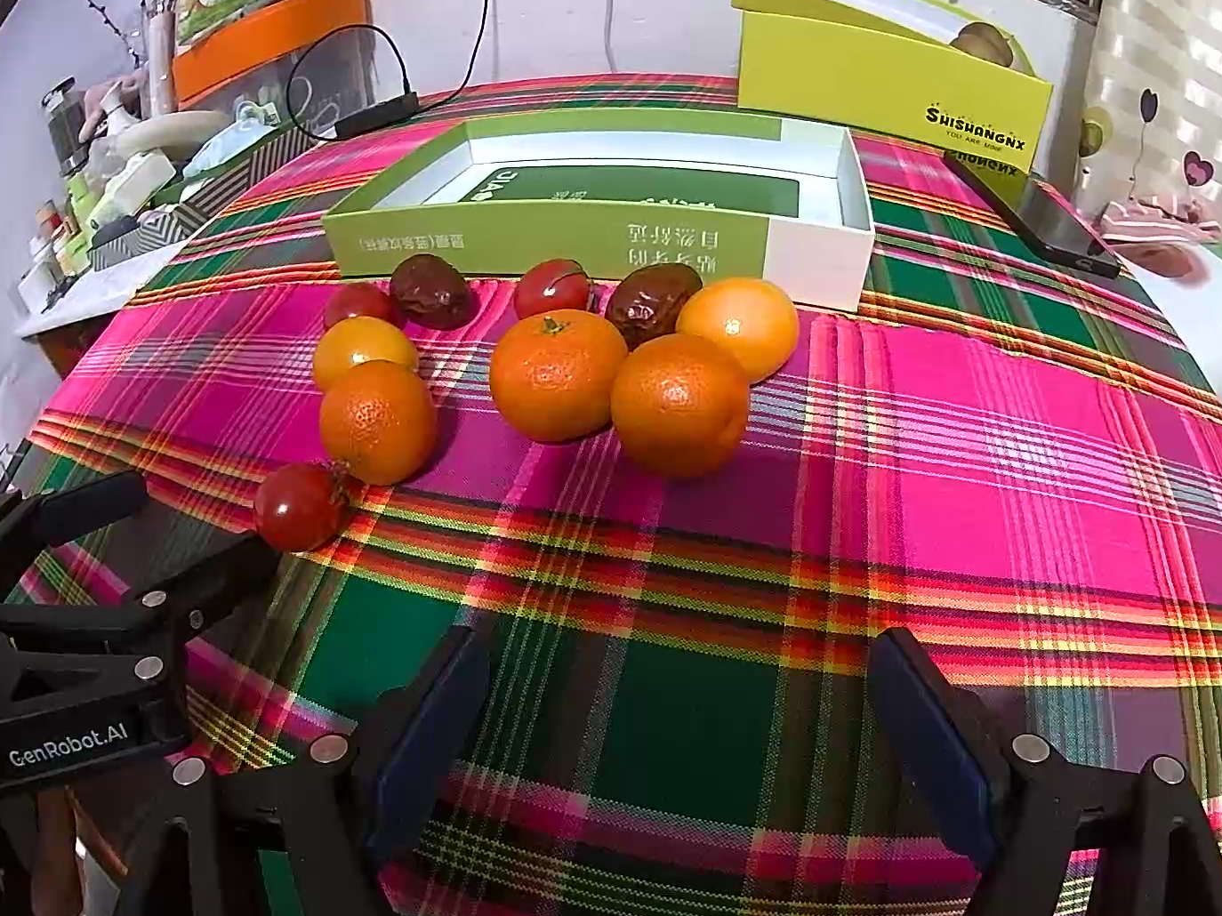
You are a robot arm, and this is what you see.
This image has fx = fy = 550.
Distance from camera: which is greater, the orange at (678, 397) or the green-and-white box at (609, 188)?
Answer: The green-and-white box is farther.
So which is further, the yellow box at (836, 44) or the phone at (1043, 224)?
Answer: the yellow box
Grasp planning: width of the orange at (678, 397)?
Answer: Something like 3.3 cm.
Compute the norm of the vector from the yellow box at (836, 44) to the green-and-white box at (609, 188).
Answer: They're about 26.7 cm apart.
